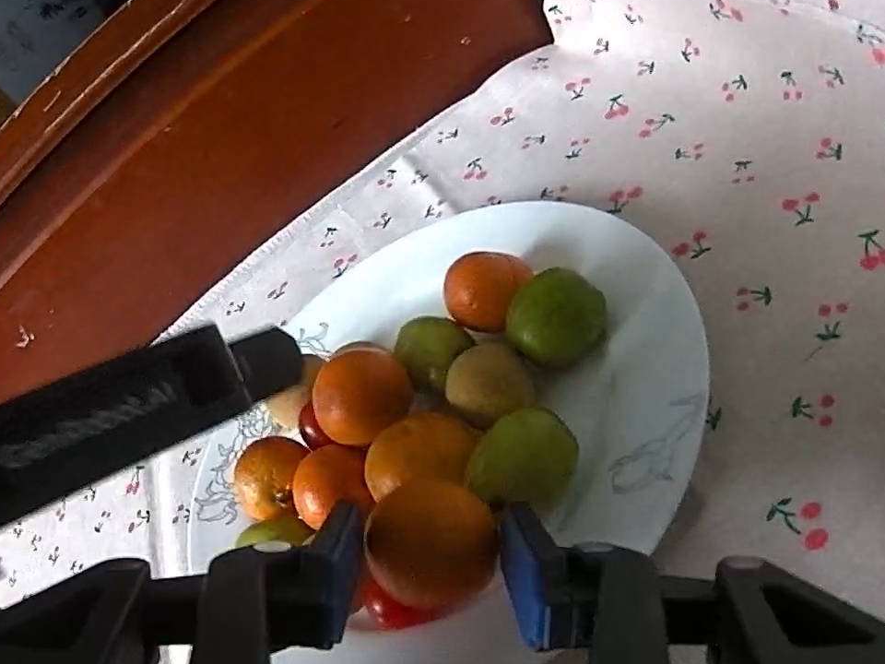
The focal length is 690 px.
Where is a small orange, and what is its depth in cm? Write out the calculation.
Position in the image: (267, 466)
Edge pixels: (254, 520), (277, 436)
Size in the image = sqrt((277 - 254)^2 + (520 - 436)^2) = 87 px
True size ≈ 3.1 cm
Distance = focal length * true size / size in the image = 690 * 3.1 / 87 = 24.6 cm
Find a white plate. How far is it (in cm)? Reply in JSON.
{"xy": [631, 403], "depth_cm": 19.4}
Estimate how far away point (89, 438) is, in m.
0.113
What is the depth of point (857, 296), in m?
0.179
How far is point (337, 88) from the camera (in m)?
0.360
